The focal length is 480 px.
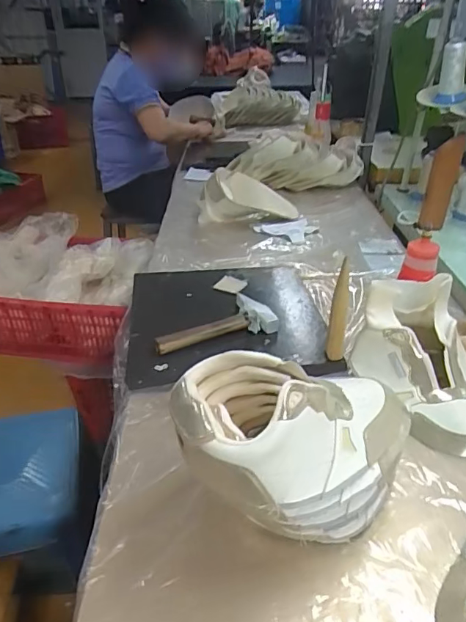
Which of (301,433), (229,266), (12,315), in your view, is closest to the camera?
(301,433)

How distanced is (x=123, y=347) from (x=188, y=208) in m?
0.519

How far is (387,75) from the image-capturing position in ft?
4.424

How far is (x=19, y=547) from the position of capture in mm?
750

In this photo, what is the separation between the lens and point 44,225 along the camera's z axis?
134.8cm

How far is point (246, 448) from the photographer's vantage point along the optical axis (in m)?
0.354

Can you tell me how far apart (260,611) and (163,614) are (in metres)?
0.082

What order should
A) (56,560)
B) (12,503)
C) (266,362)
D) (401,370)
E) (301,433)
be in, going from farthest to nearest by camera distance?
(56,560), (12,503), (401,370), (266,362), (301,433)

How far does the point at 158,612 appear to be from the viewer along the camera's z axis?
15.49 inches

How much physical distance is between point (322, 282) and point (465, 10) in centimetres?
66.4

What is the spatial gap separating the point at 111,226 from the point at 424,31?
48.04 inches

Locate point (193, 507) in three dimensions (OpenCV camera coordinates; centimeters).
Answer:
(-4.0, 20.0, 47.9)

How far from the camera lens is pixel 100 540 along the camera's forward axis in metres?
0.455

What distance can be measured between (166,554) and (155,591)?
3.6 cm

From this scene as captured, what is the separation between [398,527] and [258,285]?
0.458 metres

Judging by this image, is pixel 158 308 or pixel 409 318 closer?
pixel 409 318

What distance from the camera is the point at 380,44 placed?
49.62 inches

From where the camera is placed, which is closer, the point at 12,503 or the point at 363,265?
the point at 12,503

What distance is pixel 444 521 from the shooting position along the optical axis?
47.0 centimetres

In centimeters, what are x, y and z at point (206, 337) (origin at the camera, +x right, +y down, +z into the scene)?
(-3.8, 3.7, 68.2)

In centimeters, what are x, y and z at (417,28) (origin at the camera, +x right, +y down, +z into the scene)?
(56.4, -86.6, 151.3)

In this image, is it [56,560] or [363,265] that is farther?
[56,560]

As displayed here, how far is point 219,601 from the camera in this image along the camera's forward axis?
403 millimetres
